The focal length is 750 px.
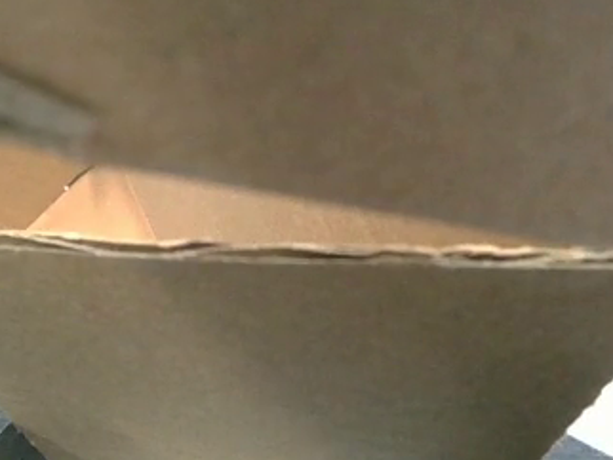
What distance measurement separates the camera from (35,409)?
3.44 inches

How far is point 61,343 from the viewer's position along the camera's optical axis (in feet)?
0.238

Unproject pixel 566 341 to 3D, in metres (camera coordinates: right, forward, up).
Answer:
(0.021, 0.060, -0.009)

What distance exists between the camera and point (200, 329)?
66 millimetres

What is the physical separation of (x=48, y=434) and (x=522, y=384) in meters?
0.060

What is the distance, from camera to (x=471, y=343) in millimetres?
61

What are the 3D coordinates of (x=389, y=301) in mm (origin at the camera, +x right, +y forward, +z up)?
(6, 59, -6)

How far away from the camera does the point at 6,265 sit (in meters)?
0.064

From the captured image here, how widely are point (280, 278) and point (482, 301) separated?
1.6 cm

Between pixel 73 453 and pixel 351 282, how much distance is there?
0.188ft

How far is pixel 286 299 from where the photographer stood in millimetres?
60

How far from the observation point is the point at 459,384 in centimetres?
6.5

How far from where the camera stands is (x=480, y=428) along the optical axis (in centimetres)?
7.0

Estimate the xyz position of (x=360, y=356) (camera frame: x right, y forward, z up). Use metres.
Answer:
(0.005, 0.065, -0.011)

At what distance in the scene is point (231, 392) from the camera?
0.240ft
